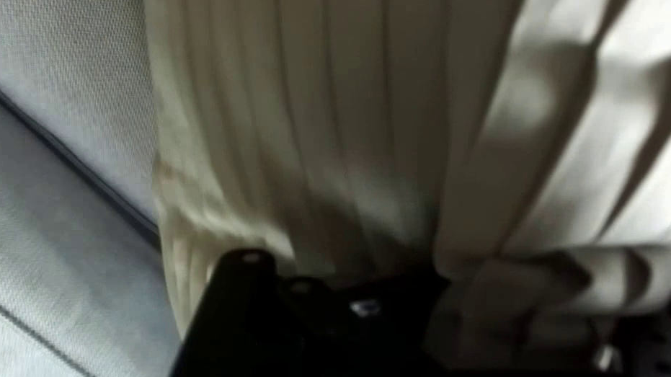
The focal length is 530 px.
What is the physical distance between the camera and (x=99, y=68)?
30.0 centimetres

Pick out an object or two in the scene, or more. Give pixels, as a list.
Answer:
- pleated pillow (348, 85)

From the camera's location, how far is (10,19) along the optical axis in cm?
28.3

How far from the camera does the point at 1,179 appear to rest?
315 mm

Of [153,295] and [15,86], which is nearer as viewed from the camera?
[15,86]

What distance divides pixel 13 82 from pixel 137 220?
12.1 centimetres

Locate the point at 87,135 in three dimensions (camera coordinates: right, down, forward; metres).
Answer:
(-0.146, -0.031, 0.318)

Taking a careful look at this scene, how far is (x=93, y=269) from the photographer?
0.34m

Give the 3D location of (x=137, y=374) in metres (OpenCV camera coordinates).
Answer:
(-0.034, 0.032, 0.091)

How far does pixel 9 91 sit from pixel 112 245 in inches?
4.45

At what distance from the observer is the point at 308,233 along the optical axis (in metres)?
0.15

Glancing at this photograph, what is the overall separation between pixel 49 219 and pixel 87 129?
6.5 cm

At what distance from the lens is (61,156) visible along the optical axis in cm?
34.9

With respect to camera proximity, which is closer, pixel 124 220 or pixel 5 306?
pixel 5 306

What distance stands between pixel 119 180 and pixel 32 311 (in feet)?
0.30

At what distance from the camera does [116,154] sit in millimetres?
327

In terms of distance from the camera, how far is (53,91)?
30.2cm
